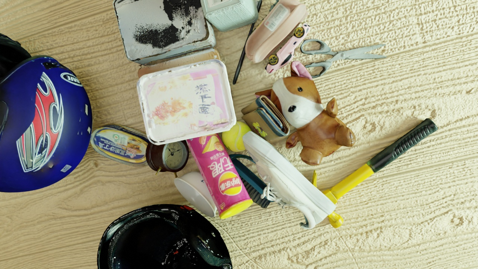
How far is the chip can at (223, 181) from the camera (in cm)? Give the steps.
Opposite edges: (202, 136), (237, 214)
Actual size across the line of sight ≈ 17.4 cm
Apparent size = √((237 − 202)² + (214 − 136)²) = 85 px
Focal length ≈ 340 px
Depth = focal length × actual size / apparent size = 340 × 17.4 / 85 = 69.6 cm
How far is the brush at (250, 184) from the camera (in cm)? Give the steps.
Opposite edges: (237, 153), (266, 208)
Actual size across the line of sight ≈ 13.4 cm
Apparent size = √((266 − 237)² + (208 − 153)²) = 62 px
Depth = focal length × actual size / apparent size = 340 × 13.4 / 62 = 73.5 cm
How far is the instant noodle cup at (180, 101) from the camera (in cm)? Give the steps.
Opposite edges: (141, 111), (230, 92)
Actual size across the line of sight ≈ 17.7 cm
Apparent size = √((230 − 141)² + (111 − 92)²) = 91 px
Depth = focal length × actual size / apparent size = 340 × 17.7 / 91 = 66.1 cm
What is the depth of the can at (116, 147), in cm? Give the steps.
Opposite edges: (91, 135), (145, 151)
Actual size across the line of sight ≈ 12.8 cm
Apparent size = √((145 − 91)² + (151 − 135)²) = 56 px
Depth = focal length × actual size / apparent size = 340 × 12.8 / 56 = 77.7 cm
